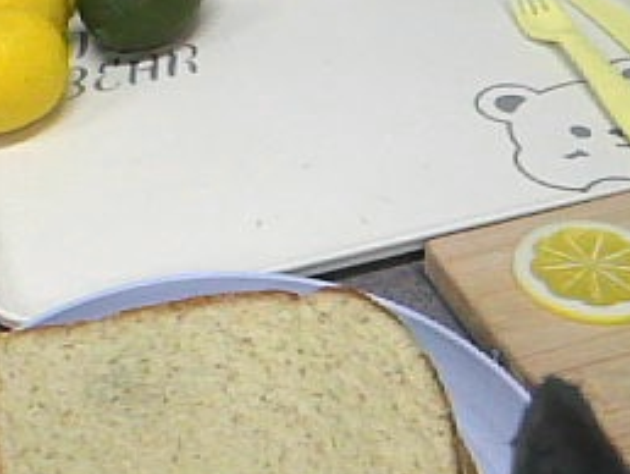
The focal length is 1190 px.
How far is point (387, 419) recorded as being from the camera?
36.4cm

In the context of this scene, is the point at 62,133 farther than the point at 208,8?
No

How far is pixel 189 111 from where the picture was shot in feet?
1.956

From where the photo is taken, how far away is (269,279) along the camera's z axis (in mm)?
449

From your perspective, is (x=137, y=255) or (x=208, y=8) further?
(x=208, y=8)

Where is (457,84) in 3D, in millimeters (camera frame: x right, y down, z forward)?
(71, -76, 614)

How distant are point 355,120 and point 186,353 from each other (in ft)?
0.785

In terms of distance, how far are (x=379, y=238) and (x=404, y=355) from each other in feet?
0.462

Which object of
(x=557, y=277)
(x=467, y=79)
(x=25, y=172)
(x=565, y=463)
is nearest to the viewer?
(x=565, y=463)

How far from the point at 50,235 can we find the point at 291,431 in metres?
0.202

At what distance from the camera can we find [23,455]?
349 mm

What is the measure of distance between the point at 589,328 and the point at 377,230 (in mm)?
107

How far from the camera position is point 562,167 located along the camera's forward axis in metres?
0.557

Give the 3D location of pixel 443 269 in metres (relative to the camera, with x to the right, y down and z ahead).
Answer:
(0.050, 0.013, 0.480)

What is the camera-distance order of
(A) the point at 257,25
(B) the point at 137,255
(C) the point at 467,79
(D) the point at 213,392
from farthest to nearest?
(A) the point at 257,25, (C) the point at 467,79, (B) the point at 137,255, (D) the point at 213,392

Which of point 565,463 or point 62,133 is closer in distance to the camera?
point 565,463

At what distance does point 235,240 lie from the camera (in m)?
0.515

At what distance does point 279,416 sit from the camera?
0.361 metres

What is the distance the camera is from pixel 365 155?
1.857 feet

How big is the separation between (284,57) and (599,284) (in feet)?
0.778

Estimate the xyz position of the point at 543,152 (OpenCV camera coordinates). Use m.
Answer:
(0.104, -0.039, 0.567)

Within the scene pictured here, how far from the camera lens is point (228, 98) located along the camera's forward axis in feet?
1.982

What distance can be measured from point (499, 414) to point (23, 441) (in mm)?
159
